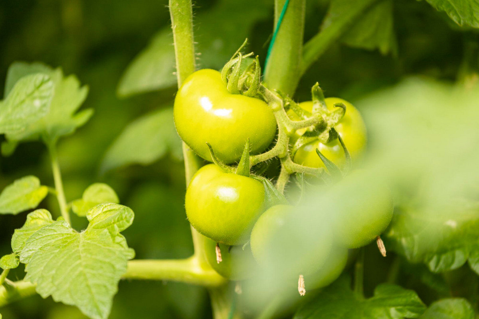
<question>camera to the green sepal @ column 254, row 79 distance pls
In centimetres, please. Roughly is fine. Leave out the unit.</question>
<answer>36</answer>
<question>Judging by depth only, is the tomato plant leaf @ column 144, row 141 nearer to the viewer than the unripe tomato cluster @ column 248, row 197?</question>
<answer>no</answer>
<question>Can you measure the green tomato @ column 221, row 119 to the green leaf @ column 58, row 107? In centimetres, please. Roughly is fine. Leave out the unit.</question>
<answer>19</answer>
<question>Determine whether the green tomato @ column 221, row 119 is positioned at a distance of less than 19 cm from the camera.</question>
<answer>no</answer>
